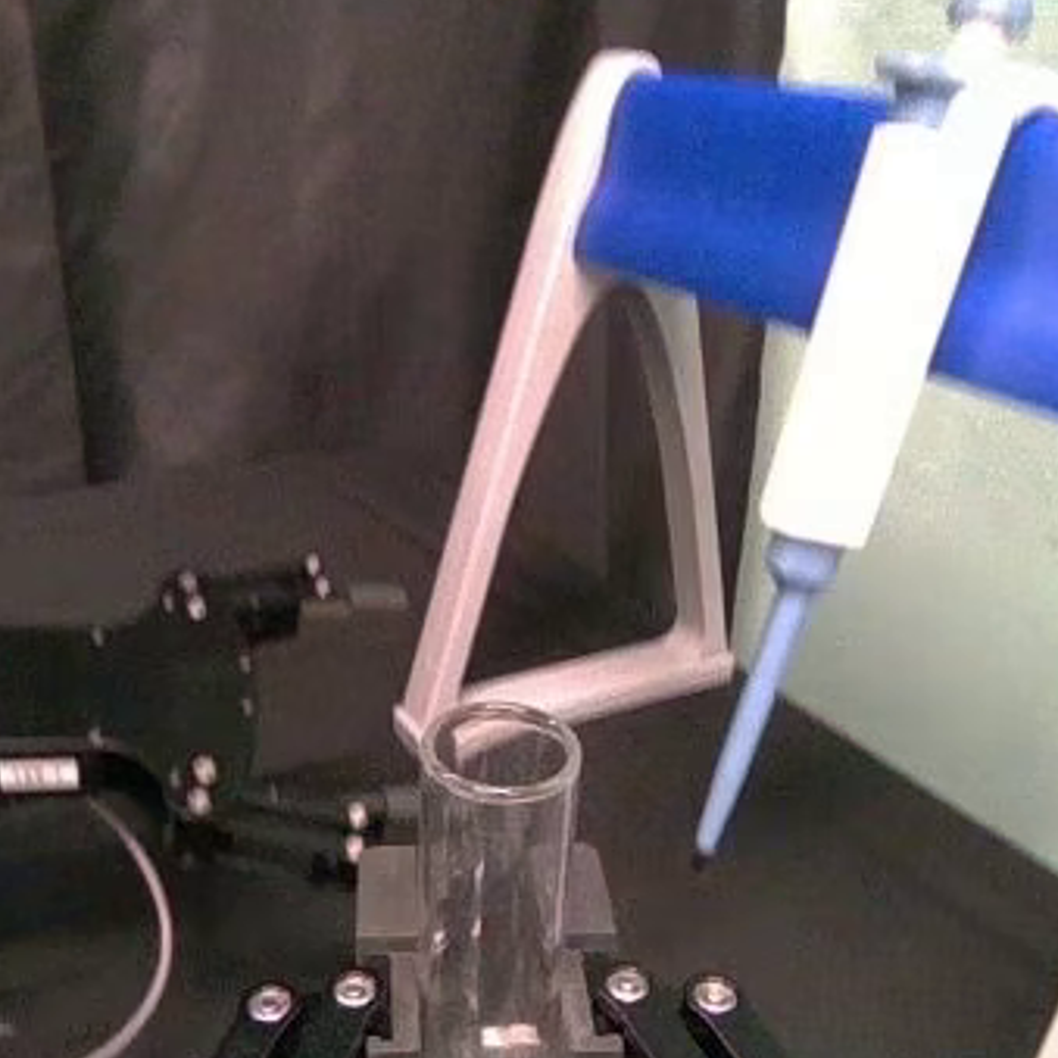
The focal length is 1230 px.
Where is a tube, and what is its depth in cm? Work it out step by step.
Location: (500, 766)
Opposite edges: (426, 919), (563, 919)
Size in the image = 563 - 426 = 137 px
Actual size: about 1.6 cm
Distance = focal length * actual size / size in the image = 1230 * 1.6 / 137 = 14.4 cm
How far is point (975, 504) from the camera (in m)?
0.794
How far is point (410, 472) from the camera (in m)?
0.785
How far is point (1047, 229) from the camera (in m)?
0.292
